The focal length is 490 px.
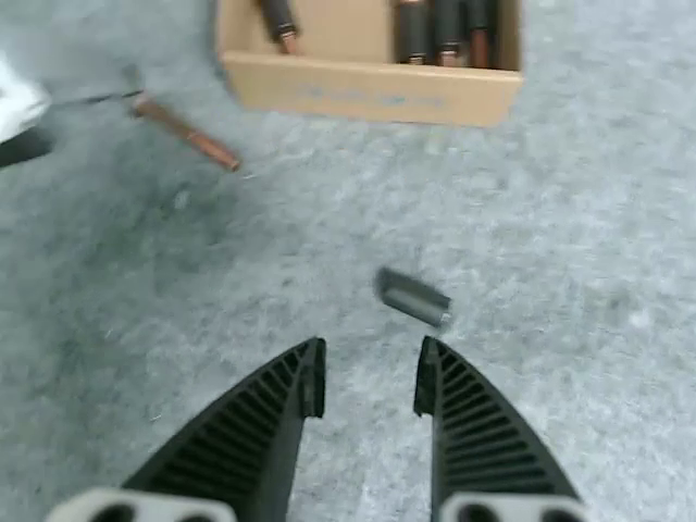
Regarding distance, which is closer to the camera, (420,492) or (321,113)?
(420,492)

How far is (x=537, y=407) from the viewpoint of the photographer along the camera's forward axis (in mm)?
257

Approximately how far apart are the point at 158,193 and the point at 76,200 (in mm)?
45

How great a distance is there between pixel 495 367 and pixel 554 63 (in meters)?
0.189

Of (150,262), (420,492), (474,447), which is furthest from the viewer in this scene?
(150,262)

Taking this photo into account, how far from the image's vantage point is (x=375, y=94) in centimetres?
26.3

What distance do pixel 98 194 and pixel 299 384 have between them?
23.0 cm

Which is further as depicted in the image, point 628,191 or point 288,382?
point 628,191

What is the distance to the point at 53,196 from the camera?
0.278m

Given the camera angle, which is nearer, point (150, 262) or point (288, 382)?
point (288, 382)

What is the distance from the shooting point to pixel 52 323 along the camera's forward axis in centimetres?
26.3

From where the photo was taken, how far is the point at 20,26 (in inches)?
11.81

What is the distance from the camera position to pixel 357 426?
0.256 metres

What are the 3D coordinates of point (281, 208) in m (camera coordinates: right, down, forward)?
(-0.046, -0.030, 0.280)

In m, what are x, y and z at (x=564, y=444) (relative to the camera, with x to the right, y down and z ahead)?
(0.105, 0.094, 0.254)

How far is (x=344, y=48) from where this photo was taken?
0.299m

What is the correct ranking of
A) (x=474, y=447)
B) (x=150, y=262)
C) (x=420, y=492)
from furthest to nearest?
1. (x=150, y=262)
2. (x=420, y=492)
3. (x=474, y=447)

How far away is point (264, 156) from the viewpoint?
0.286 meters

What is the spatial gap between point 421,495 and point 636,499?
0.360 ft

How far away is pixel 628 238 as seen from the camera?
0.281 meters

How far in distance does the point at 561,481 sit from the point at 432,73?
20.5 centimetres

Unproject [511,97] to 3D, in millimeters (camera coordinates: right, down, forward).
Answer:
(79, -86, 259)

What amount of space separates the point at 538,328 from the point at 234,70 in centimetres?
21.0
